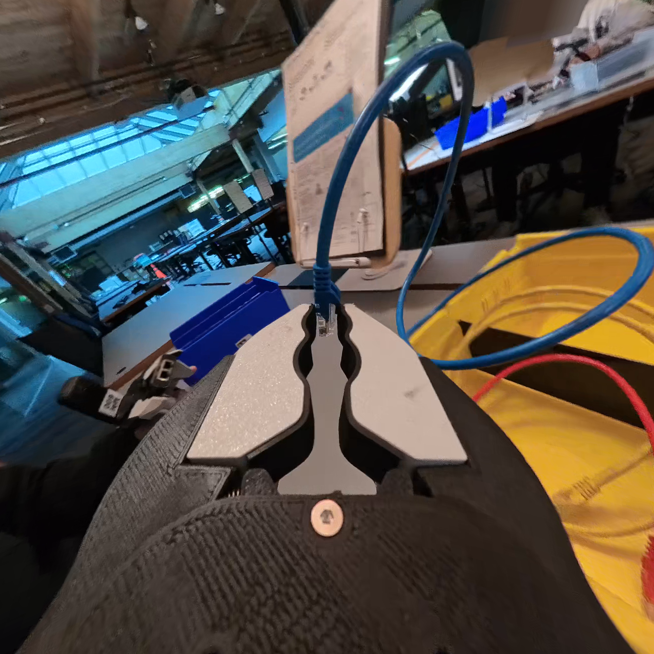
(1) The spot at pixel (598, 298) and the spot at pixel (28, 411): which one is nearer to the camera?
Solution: Comparing how far the spot at pixel (598, 298) and the spot at pixel (28, 411) are from the camera, the nearer is the spot at pixel (598, 298).
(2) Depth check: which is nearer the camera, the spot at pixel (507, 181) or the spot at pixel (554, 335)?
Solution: When the spot at pixel (507, 181) and the spot at pixel (554, 335) are compared by distance to the camera, the closer is the spot at pixel (554, 335).
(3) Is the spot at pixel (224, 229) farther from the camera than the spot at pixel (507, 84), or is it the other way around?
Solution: Ranking the spot at pixel (224, 229) and the spot at pixel (507, 84) by depth, the farther comes out as the spot at pixel (224, 229).
